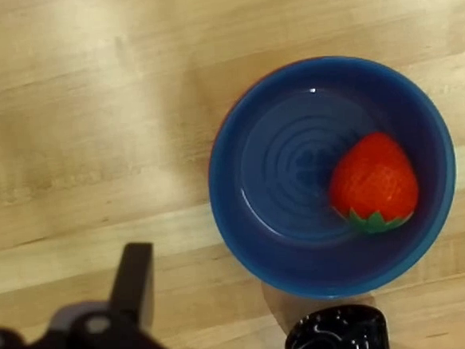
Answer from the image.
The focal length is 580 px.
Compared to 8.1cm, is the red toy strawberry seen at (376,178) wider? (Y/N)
N
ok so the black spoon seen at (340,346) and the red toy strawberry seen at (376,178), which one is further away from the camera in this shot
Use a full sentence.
From the camera's viewpoint, the farther of the black spoon seen at (340,346) and the red toy strawberry seen at (376,178) is the black spoon.
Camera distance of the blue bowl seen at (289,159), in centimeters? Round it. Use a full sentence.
Seen from the camera, the blue bowl seen at (289,159) lies at a depth of 32cm.
